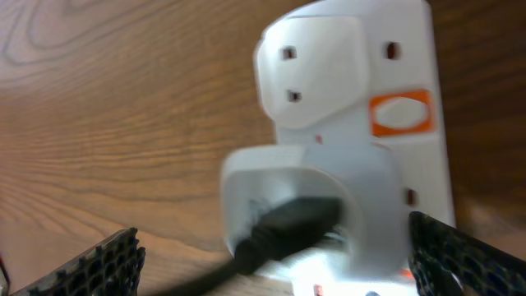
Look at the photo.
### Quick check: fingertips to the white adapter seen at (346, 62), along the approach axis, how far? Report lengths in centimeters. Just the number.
3.2

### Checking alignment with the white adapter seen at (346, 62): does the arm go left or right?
right

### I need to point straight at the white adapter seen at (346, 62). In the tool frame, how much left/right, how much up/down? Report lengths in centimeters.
right 3.2, up 5.8

